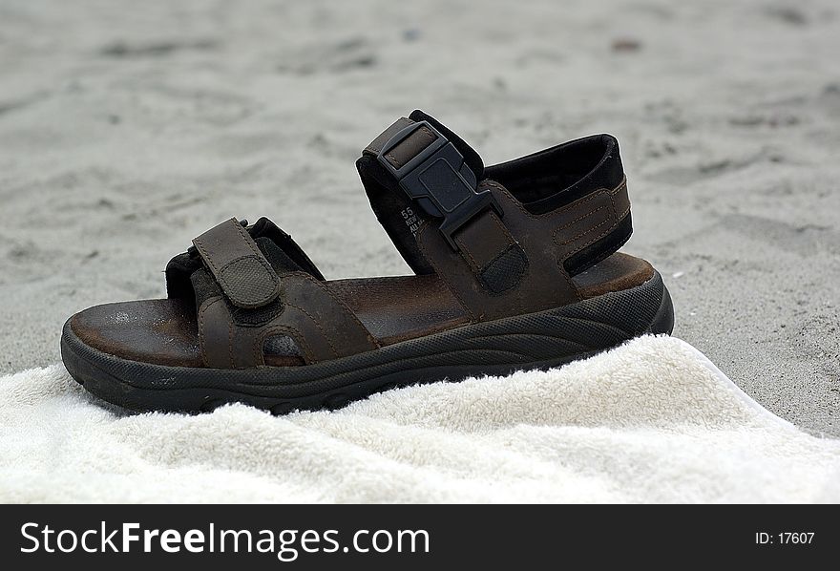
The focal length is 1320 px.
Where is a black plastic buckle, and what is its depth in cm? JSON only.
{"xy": [439, 181], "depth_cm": 63.2}
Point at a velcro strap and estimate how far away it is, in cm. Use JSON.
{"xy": [238, 265], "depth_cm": 63.2}
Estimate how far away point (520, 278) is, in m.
0.638
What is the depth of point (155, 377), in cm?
61.8
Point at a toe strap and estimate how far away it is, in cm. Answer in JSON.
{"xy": [266, 305], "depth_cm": 62.1}
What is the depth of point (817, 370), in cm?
66.9
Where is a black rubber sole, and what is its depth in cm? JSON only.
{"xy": [381, 364], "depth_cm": 63.1}
